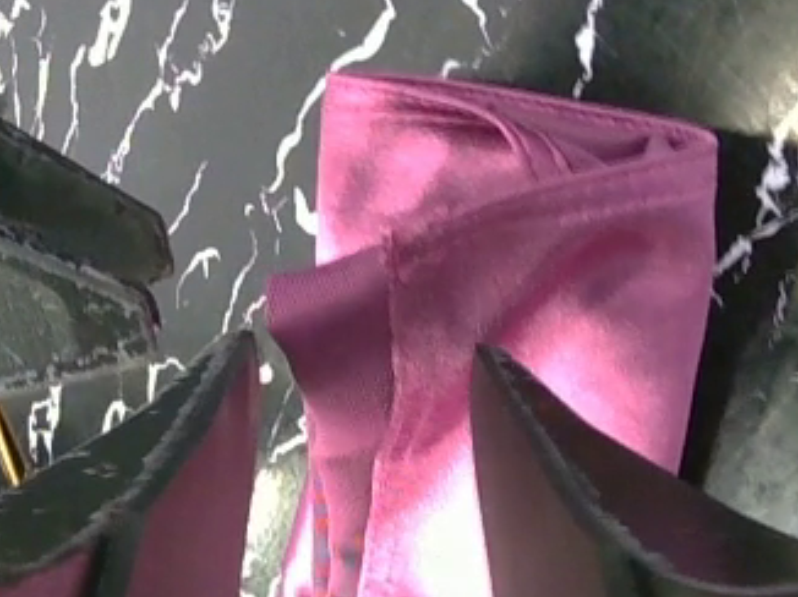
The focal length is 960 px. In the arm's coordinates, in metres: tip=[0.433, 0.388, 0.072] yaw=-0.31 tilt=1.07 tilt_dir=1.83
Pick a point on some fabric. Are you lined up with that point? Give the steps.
Fabric: at (537, 226)
Going straight down, the gripper lands at: (377, 356)
Error right in the picture ≈ 0.020 m
Error up in the picture ≈ 0.021 m
Picture right, in the arm's axes = (cos(yaw), sin(yaw)) = (cos(-0.31), sin(-0.31)) = (0.952, -0.305)
Picture up, in the arm's axes = (-sin(yaw), cos(yaw)) = (0.305, 0.952)
Move = error right · picture right + error up · picture up = 0.020 · (0.952, -0.305) + 0.021 · (0.305, 0.952) = (0.025, 0.014) m
Target = tip + move = (0.433, 0.388) + (0.025, 0.014) = (0.458, 0.402) m
Distance to move = √(0.025² + 0.014²) = 0.029 m
Lined up (within 0.02 m)? 0.029 ≥ 0.02, so no
